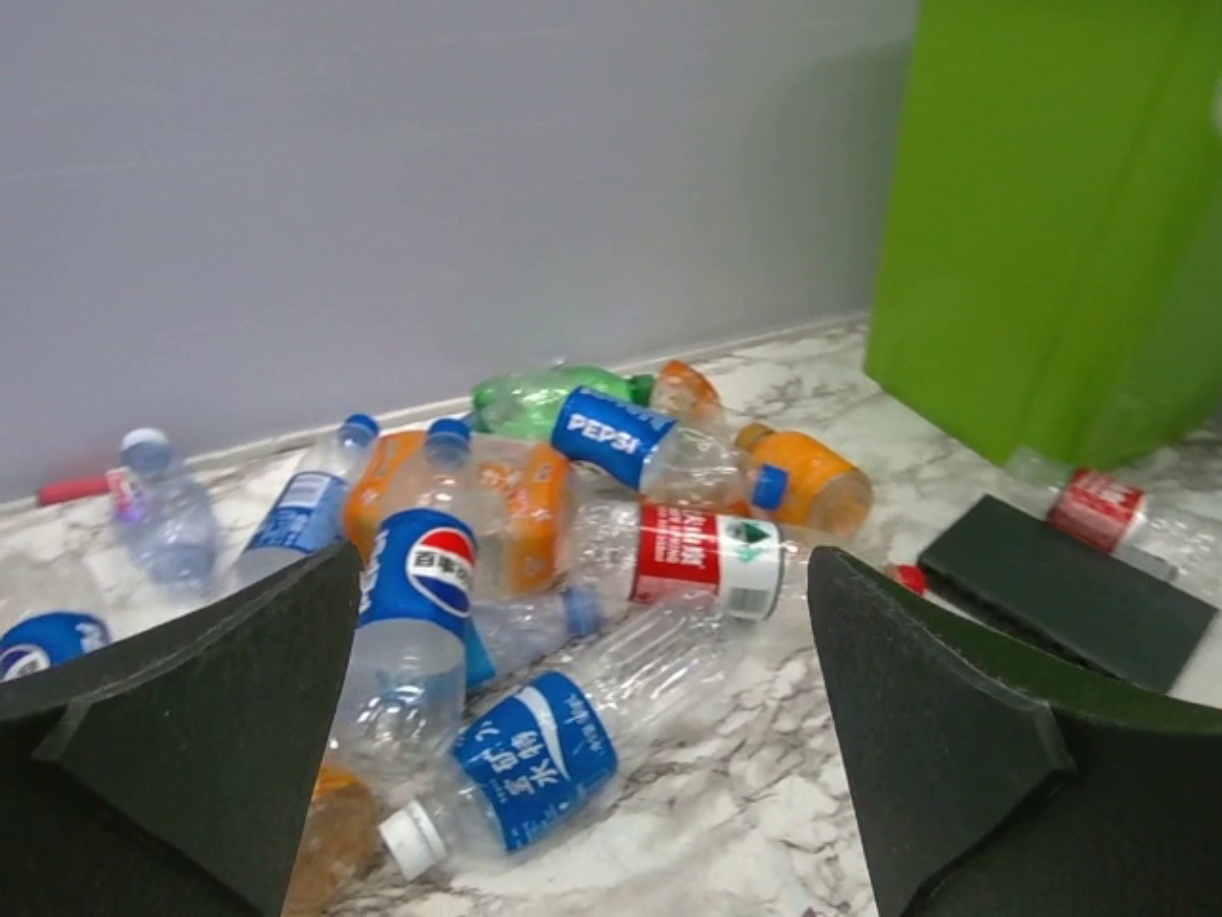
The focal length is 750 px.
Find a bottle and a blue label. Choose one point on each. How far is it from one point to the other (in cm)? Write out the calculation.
Bottle: at (302, 524), depth ≈ 49.8 cm
Blue label: at (537, 753), depth ≈ 36.3 cm
Difference across the image ≈ 19.9 cm
Depth difference = 49.8 - 36.3 = 13.5 cm
Distance = sqrt(difference across the image^2 + depth difference^2) = sqrt(19.9^2 + 13.5^2) = 24.0 cm
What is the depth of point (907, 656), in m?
0.10
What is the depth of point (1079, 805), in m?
0.06
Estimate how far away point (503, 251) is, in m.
0.66
